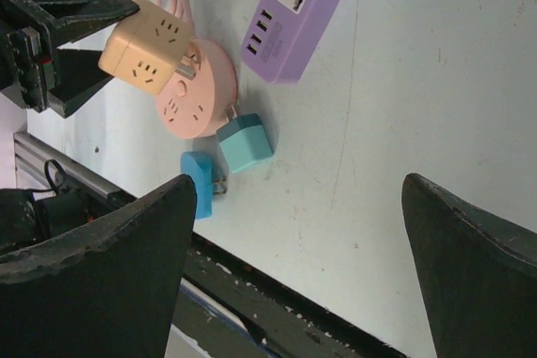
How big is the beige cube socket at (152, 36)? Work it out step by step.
Physical size ≈ 7.1 cm
Edges: (126, 81), (167, 11)
Apparent size = √((167 - 126)² + (81 - 11)²) = 81 px
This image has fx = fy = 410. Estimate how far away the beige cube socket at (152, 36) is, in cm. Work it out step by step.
Distance = focal length · physical size / apparent size = 410 · 7.1 / 81 = 35.9 cm
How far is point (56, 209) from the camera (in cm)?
57.5
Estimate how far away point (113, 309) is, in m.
0.086
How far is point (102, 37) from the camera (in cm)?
54.1
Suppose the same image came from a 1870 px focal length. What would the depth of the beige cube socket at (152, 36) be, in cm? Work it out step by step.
Distance = focal length · physical size / apparent size = 1870 · 7.1 / 81 = 163.9 cm
